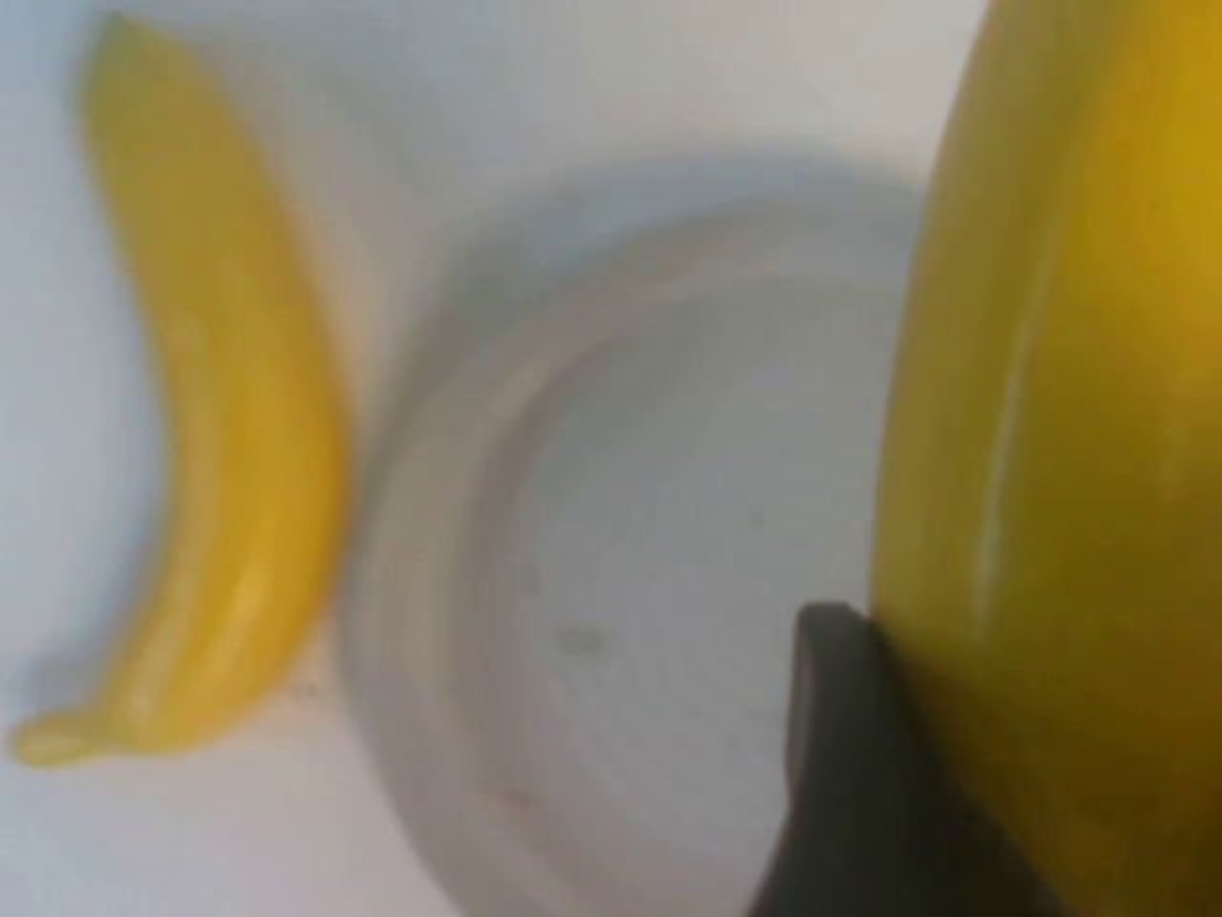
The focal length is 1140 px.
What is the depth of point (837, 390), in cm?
27.4
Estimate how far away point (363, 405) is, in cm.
27.9
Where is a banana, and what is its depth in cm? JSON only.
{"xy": [239, 577], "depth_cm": 25.6}
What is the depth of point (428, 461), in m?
0.276
